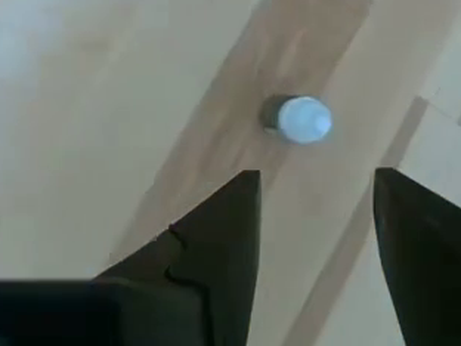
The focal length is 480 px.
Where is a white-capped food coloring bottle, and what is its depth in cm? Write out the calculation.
Location: (303, 117)
Endpoints: (295, 95), (295, 142)
Apparent span = 142 - 95 = 47 px
Actual span ~ 1.9 cm
Depth = focal length * actual span / apparent span = 480 * 1.9 / 47 = 19.4 cm
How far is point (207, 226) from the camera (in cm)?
7.5
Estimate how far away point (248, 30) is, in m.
0.213
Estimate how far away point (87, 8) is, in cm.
19.3
